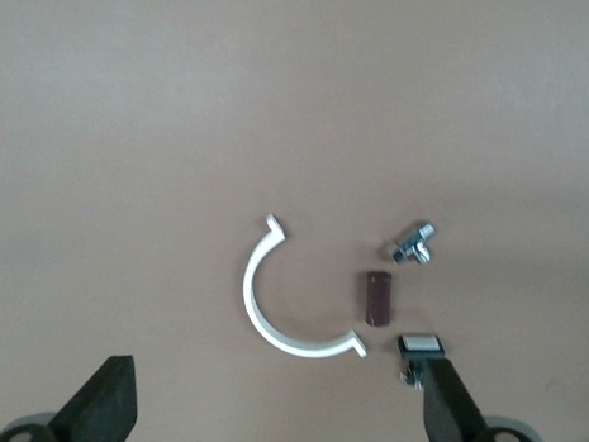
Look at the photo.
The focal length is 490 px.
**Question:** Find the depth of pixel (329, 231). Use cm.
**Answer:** 58.4 cm

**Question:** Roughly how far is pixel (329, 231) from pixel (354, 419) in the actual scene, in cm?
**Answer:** 24.8 cm

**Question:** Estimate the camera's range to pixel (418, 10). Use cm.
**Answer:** 53.2 cm

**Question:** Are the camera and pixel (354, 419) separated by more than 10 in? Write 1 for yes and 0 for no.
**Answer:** 1

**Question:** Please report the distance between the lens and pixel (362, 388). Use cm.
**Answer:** 62.2 cm

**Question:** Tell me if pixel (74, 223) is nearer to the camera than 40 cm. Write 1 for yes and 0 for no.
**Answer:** 0

